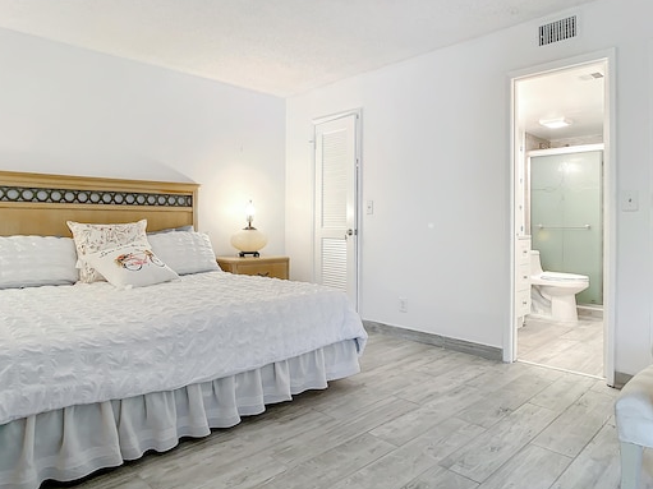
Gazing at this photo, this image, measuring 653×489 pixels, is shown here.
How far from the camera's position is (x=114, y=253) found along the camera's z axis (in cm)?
319

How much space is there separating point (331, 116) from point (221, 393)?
3.24 metres

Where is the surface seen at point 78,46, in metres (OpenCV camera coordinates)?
(-2.09, -1.67, 3.76)

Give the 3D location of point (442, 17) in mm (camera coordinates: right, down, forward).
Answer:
(842, -1646, 3154)

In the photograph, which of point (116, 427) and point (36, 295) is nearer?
point (116, 427)

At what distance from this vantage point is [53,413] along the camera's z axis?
184 cm

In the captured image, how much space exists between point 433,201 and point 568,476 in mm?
2384

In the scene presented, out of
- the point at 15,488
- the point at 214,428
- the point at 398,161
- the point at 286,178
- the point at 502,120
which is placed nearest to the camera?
the point at 15,488

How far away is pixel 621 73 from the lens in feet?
9.26

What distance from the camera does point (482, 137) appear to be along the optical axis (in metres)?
3.52

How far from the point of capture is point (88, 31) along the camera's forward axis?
3.44 metres

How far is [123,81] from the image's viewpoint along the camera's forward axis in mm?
4037

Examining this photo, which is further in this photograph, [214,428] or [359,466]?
[214,428]

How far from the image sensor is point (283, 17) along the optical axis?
317 cm

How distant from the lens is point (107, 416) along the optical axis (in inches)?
77.5

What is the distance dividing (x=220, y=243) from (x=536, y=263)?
3832 mm

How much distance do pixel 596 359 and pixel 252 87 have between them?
4174 mm

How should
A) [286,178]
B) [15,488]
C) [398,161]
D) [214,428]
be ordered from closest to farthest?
[15,488], [214,428], [398,161], [286,178]

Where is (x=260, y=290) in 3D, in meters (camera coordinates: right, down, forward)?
(-0.43, 0.29, 2.93)

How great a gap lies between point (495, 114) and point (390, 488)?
2.77 m

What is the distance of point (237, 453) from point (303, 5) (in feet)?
8.99

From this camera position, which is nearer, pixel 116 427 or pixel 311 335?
pixel 116 427

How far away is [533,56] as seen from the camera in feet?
10.6
